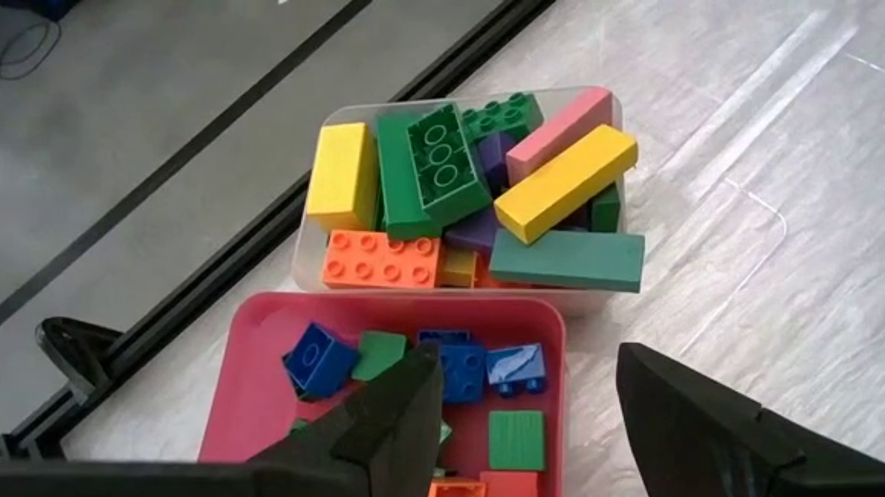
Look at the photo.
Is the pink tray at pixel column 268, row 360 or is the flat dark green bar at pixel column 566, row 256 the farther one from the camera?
the pink tray
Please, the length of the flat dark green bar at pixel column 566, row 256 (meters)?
0.073 meters
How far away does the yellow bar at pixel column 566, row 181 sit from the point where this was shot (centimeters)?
24.5 centimeters
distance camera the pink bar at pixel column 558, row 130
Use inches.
10.2 inches
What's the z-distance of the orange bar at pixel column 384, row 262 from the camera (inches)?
10.8 inches
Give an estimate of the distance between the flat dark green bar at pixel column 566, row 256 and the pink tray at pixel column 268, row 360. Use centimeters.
18.8 centimeters
